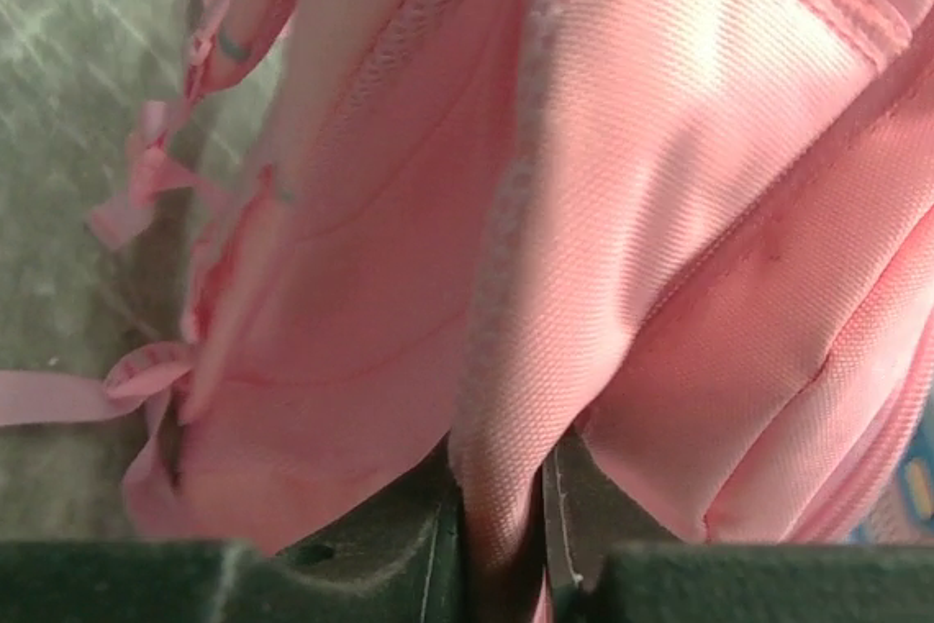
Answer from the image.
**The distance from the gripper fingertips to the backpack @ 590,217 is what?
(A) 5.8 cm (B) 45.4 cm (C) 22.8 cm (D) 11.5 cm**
A

